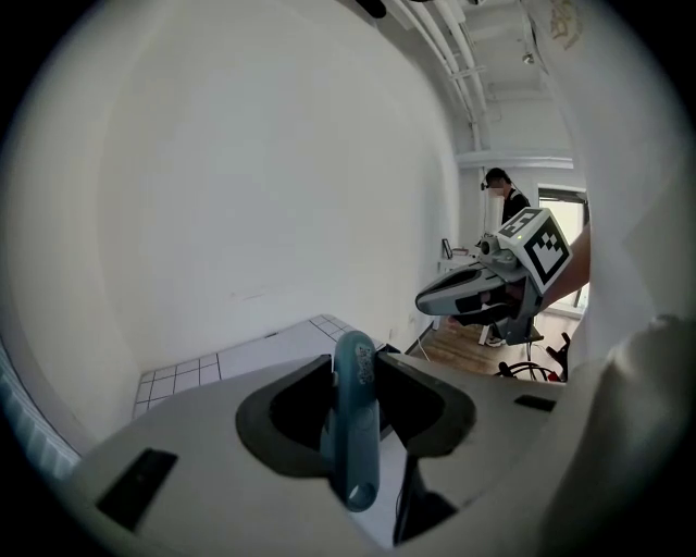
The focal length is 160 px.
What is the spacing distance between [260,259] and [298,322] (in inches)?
9.35

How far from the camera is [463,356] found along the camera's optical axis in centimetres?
119.2

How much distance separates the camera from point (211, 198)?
0.296m

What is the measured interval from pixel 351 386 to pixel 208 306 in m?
0.427

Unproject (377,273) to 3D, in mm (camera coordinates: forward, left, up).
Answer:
(781, -133, 17)

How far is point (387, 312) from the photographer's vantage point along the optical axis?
0.905 meters

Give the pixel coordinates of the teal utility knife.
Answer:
(355, 435)

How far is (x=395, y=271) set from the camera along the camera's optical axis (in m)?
0.888

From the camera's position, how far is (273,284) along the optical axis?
0.444 m

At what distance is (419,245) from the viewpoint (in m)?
1.070

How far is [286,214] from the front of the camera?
437mm

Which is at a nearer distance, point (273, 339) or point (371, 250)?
point (273, 339)

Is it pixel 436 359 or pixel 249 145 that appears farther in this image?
pixel 436 359

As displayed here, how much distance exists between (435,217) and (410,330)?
951mm

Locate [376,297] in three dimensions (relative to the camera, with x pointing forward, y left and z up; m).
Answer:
(0.803, -0.132, -0.102)

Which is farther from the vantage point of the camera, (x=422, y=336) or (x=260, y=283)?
(x=422, y=336)

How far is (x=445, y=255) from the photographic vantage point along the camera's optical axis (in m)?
1.529

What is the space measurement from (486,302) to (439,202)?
1.485 m
